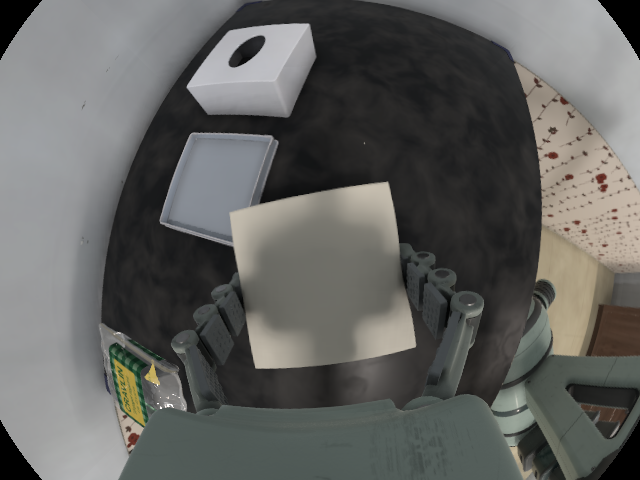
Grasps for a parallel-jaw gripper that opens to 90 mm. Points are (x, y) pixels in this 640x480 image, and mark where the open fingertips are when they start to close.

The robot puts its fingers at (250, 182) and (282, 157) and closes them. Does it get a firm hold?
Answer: No

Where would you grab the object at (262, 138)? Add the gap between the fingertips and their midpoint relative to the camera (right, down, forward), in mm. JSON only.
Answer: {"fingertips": [[247, 173], [285, 166]], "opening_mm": 41, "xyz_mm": [-55, -71, 213]}

